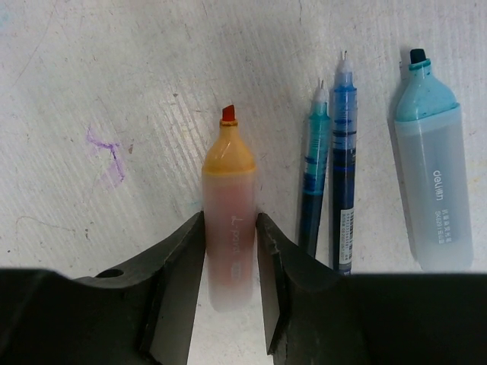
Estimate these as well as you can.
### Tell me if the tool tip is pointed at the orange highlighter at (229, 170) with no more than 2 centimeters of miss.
No

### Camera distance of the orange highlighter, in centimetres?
I'd say 12.4 centimeters.

